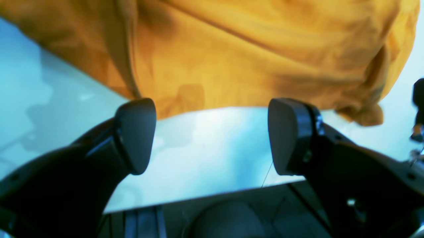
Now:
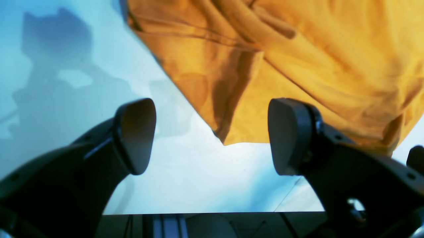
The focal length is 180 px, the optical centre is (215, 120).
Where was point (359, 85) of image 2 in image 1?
[314, 18]
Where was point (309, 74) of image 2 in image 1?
[237, 12]
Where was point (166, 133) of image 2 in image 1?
[79, 117]
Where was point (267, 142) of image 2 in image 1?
[215, 109]
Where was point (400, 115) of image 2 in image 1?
[382, 49]
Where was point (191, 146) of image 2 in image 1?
hidden
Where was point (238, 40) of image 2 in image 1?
out of view
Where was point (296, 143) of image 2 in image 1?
on the gripper
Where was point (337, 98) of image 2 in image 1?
[289, 39]
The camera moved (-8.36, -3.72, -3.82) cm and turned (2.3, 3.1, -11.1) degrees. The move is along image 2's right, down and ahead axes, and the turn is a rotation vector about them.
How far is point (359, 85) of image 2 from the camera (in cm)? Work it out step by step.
Match in image 1: (314, 18)
Lens distortion: small
With the camera's turn undone = (314, 18) rotated by (-2.3, -3.1, 11.1) degrees = (316, 49)
Parallax in x = 316 - 359 = -43 px
Pixels from centre = 316 - 215 = 101 px
Depth = (focal length * move right - pixels from centre * move ahead) / parallax = (180 * (-8.36) - 101 * (-3.82)) / (-43) = (-1504.8 - (-385.82)) / (-43) = -1118.98 / (-43) = 26.0 cm
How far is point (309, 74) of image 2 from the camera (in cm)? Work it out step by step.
Match in image 1: (237, 12)
Lens distortion: small
With the camera's turn undone = (237, 12) rotated by (-2.3, -3.1, 11.1) degrees = (246, 27)
Parallax in x = 246 - 309 = -63 px
Pixels from centre = 246 - 215 = 31 px
Depth = (focal length * move right - pixels from centre * move ahead) / parallax = (180 * (-8.36) - 31 * (-3.82)) / (-63) = (-1504.8 - (-118.42)) / (-63) = -1386.38 / (-63) = 22.0 cm
